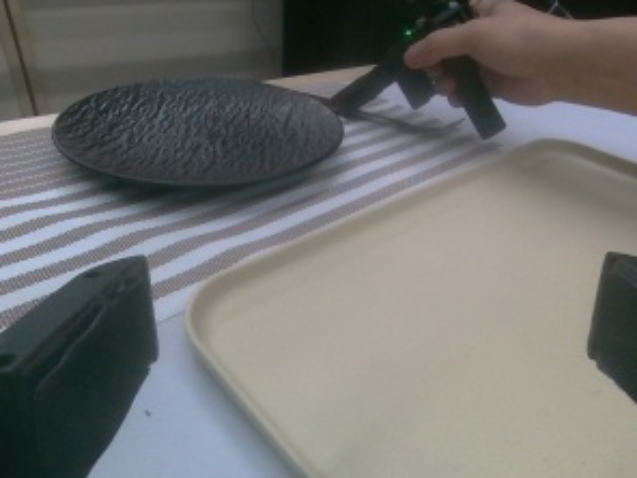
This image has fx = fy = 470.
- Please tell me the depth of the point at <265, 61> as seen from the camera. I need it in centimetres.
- roughly 179.0 centimetres
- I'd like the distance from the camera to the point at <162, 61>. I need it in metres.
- roughly 1.541 metres
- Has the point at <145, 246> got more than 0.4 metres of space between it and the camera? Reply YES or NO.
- NO
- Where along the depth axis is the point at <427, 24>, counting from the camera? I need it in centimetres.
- roughly 36.9 centimetres
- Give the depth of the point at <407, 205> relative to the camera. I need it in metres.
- roughly 0.304 metres
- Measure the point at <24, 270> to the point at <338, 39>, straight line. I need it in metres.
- roughly 1.415 metres
